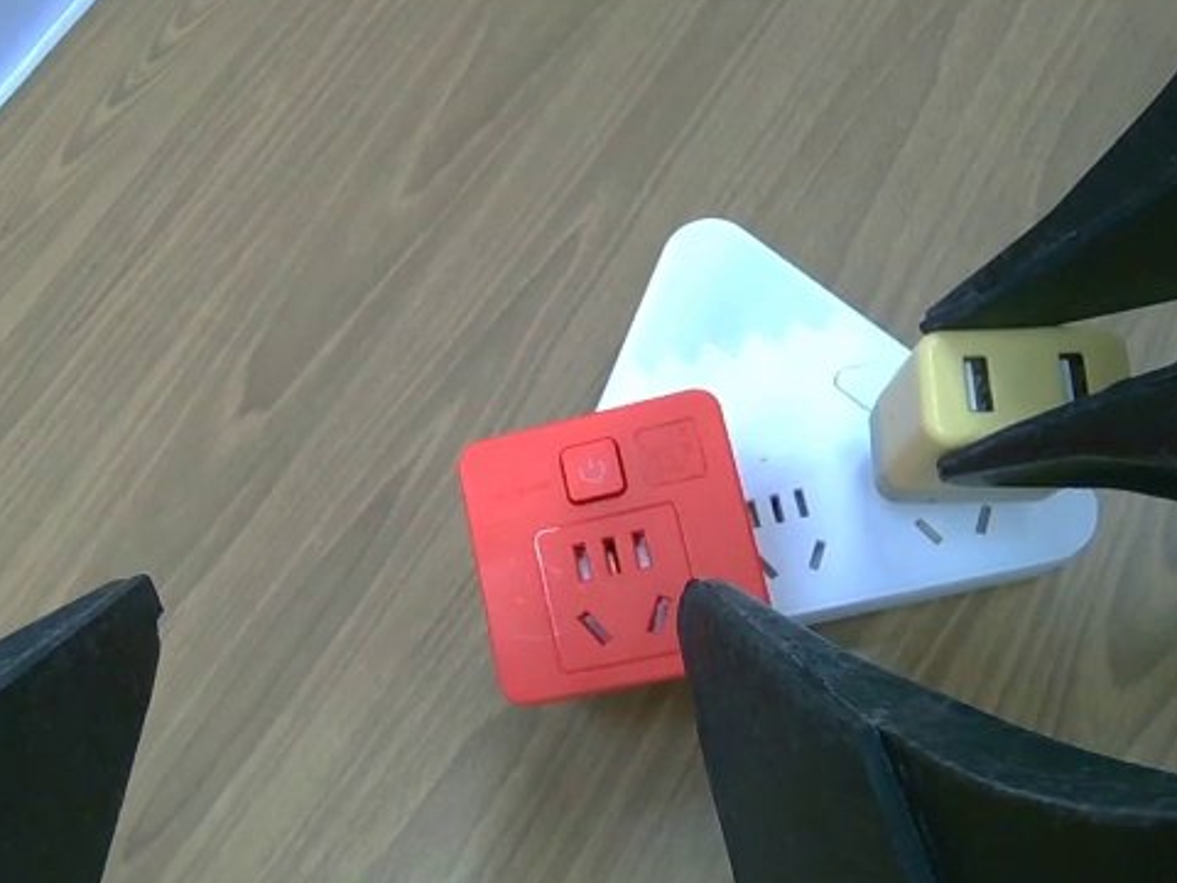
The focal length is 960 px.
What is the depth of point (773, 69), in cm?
35.1
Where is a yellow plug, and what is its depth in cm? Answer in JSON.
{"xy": [964, 386], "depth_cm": 19.0}
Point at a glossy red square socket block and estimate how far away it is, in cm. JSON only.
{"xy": [599, 508], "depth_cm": 20.6}
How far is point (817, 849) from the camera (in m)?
0.097
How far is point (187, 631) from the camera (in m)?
0.329
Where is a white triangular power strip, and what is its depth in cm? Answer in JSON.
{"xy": [734, 320], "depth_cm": 26.6}
